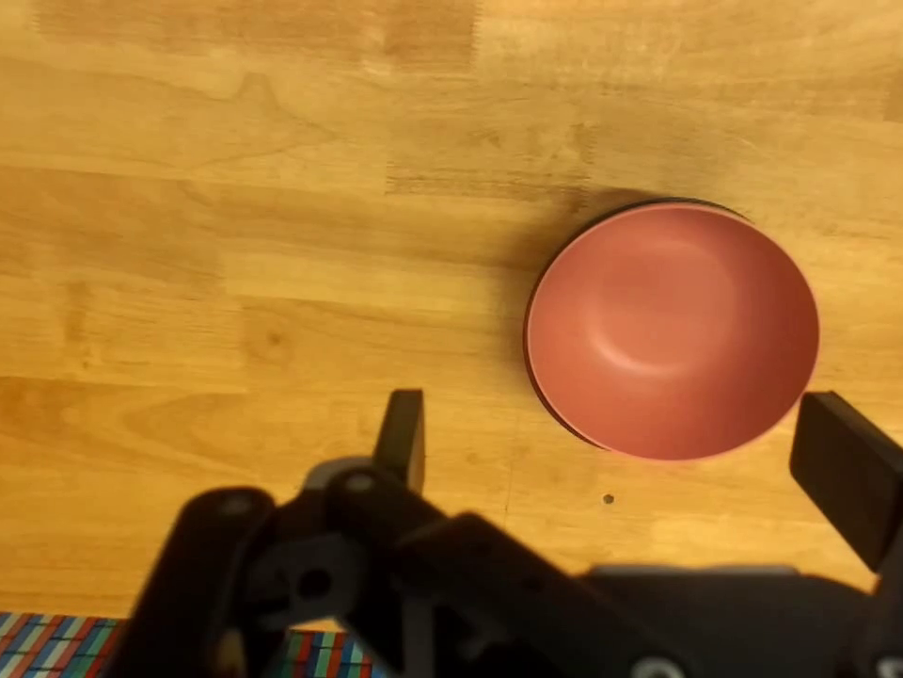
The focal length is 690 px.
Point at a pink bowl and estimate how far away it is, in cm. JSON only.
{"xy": [673, 330], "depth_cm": 50.5}
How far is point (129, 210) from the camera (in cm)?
47.2
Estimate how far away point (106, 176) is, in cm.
46.3
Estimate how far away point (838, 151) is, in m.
0.462
